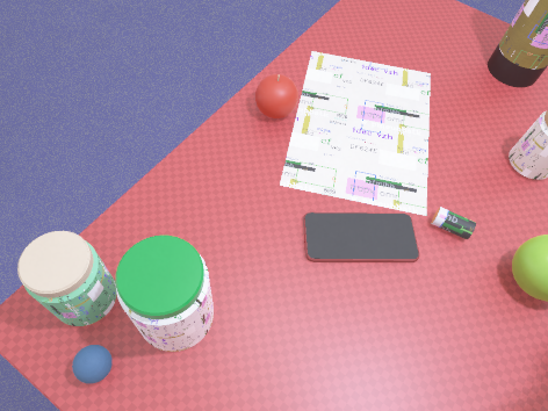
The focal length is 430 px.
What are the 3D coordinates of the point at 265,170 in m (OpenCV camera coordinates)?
(-0.013, -0.051, 0.627)

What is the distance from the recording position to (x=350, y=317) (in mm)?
518

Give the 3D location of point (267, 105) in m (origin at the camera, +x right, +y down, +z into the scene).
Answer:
(-0.010, -0.148, 0.641)

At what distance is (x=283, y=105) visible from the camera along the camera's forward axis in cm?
64.0

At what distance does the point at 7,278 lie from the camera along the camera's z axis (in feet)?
4.259

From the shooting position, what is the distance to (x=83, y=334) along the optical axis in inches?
19.01

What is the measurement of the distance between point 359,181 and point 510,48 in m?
0.358

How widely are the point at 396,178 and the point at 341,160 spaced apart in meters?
0.083

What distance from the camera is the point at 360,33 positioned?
0.809m

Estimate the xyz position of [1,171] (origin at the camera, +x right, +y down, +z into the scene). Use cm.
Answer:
(-96.3, -12.1, 150.3)

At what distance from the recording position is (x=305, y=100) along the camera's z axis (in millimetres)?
707

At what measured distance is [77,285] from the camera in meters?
0.413

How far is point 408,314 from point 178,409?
0.291m

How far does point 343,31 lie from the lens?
2.650 feet

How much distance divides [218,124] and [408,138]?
0.295 m

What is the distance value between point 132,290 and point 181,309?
4.8 cm

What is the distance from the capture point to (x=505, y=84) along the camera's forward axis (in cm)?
76.2
